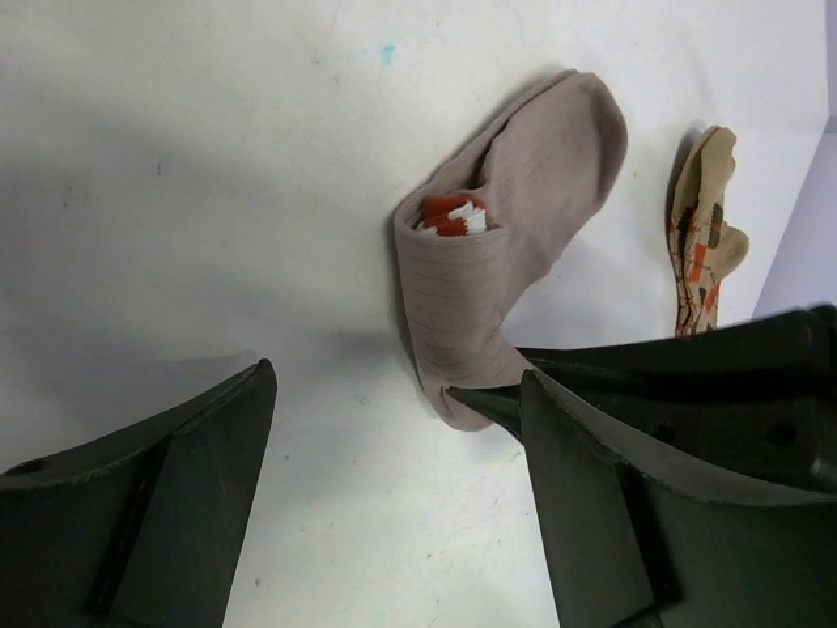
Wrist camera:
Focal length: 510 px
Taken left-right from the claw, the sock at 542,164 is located 60 mm right.
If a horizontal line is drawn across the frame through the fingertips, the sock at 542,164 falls above it.
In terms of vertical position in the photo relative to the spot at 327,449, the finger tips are further up.
